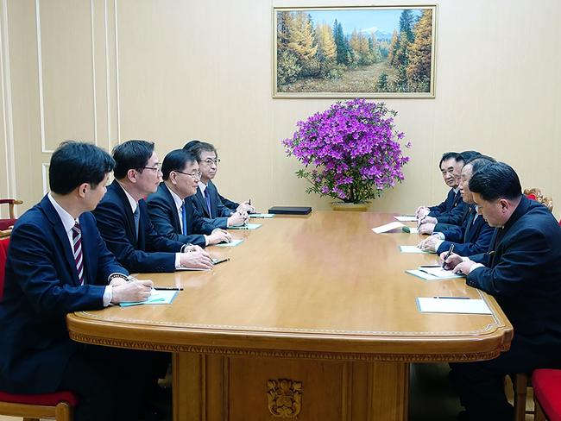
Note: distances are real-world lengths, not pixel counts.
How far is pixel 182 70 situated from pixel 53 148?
1964mm

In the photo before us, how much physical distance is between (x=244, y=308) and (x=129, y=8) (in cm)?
653

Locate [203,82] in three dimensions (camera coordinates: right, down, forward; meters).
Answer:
(-0.96, -1.60, 7.93)

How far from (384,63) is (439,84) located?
2.33 feet

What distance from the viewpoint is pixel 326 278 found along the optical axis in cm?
288

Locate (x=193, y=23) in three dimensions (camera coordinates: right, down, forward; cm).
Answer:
(-107, -231, 788)

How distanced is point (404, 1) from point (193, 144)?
3.62 m

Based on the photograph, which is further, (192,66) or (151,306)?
(192,66)

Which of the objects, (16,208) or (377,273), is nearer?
(377,273)

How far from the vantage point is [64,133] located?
820 cm

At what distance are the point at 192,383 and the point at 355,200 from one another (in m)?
5.16

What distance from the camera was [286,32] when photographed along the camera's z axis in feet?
25.5

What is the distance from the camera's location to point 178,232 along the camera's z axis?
4086 mm

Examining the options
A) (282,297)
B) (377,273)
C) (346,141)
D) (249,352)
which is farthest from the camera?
(346,141)

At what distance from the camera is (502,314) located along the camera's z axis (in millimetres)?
2264

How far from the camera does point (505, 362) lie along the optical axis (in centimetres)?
260

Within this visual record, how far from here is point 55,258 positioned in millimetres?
2363

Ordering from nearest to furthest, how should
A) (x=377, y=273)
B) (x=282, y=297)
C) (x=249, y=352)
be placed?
(x=249, y=352) < (x=282, y=297) < (x=377, y=273)

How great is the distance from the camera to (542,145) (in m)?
7.48

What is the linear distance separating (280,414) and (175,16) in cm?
655

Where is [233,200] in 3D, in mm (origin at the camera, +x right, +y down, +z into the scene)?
(-594, -125, 8039)

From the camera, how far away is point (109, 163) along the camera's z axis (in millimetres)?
2566

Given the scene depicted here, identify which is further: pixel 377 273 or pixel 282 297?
pixel 377 273
